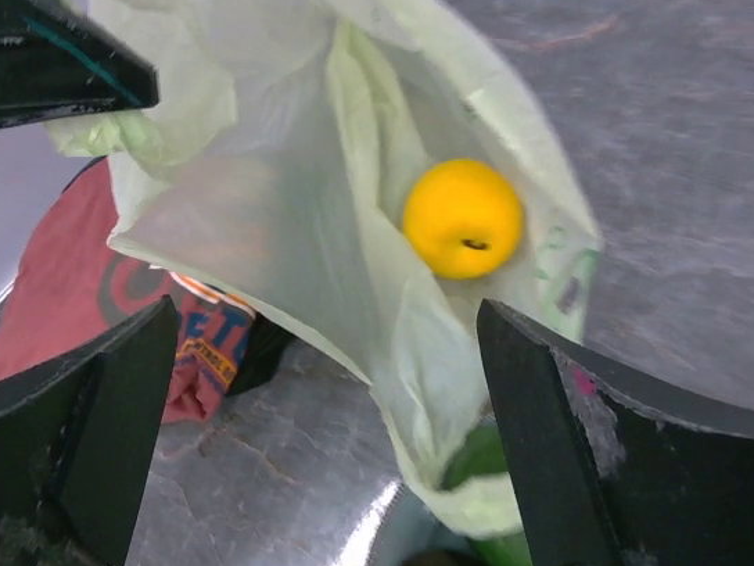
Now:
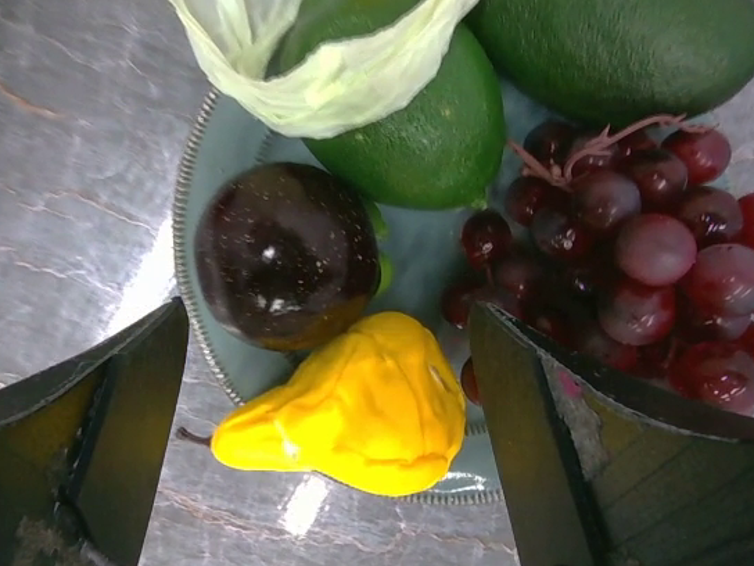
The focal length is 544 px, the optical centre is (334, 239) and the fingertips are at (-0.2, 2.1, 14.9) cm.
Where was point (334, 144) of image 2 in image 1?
[487, 547]
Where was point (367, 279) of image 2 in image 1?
out of view
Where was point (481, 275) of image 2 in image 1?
out of view
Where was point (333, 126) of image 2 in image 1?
[483, 533]
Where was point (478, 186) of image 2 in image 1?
out of view
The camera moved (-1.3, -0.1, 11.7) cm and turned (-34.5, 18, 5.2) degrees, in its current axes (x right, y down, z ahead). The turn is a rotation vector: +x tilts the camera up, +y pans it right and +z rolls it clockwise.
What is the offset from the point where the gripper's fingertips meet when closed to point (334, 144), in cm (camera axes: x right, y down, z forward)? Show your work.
Same point in image 1: (487, 547)
Lens distortion: small, but the parallax is too slight for a reliable depth
Depth ≈ 17.1 cm
Right of the camera = (x - centre x) * depth / focal length = (334 - 334) * 17.1 / 544 = 0.0 cm
Down from the camera = (y - centre y) * depth / focal length = (144 - 239) * 17.1 / 544 = -3.0 cm
Offset = (right, down, depth) - fingertips = (0.0, -3.0, 17.1) - (-0.2, 2.1, 14.9) = (0.2, -5.1, 2.2) cm
If I closed now, would that point be between the fingertips? no
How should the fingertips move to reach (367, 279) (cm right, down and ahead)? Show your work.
Same point in image 1: out of view, so can't triangulate
Depth ≈ 17.8 cm
Right of the camera = (x - centre x) * depth / focal length = (367 - 334) * 17.8 / 544 = 1.1 cm
Down from the camera = (y - centre y) * depth / focal length = (279 - 239) * 17.8 / 544 = 1.3 cm
Offset = (right, down, depth) - fingertips = (1.1, 1.3, 17.8) - (-0.2, 2.1, 14.9) = (1.3, -0.8, 2.9) cm
If I closed now, would that point be between the fingertips? no
